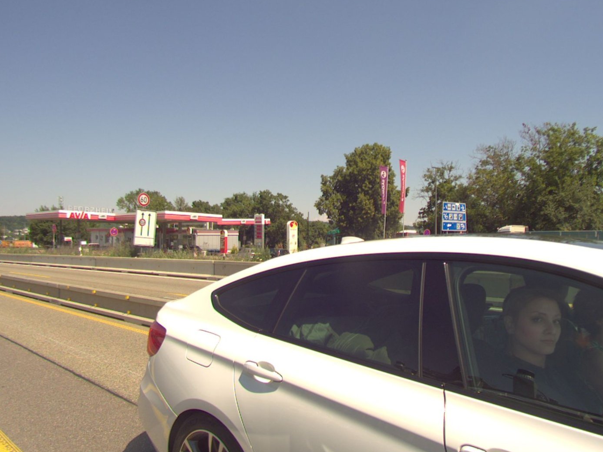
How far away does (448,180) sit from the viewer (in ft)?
182

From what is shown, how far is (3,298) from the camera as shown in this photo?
12179mm

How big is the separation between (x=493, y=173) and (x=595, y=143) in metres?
11.0

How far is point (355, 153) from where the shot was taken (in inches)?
1658

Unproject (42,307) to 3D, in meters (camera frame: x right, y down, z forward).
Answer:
(-6.04, 1.86, 10.29)

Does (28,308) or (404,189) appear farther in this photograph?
(404,189)

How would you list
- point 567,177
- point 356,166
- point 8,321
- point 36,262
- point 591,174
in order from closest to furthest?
1. point 8,321
2. point 36,262
3. point 356,166
4. point 567,177
5. point 591,174

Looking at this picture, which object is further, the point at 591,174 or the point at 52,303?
the point at 591,174

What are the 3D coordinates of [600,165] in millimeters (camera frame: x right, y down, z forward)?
(33334, -6515, 47552)

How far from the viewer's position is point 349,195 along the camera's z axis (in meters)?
40.5

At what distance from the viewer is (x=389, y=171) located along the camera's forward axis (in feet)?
129

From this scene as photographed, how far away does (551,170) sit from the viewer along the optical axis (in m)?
46.5

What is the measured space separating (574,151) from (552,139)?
7.66 ft

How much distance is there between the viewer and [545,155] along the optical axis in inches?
1604

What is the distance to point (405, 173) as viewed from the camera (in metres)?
34.7

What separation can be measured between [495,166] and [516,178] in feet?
15.9

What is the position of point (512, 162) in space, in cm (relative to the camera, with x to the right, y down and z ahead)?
(2092, -610, 4247)

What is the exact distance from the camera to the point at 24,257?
3581 cm

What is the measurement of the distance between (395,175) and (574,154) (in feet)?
57.9

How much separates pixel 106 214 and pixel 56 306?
4703 cm

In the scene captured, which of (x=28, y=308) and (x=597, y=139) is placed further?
(x=597, y=139)

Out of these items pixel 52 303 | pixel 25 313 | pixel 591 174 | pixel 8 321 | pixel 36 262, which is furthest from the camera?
pixel 591 174

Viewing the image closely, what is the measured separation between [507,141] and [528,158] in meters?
6.78
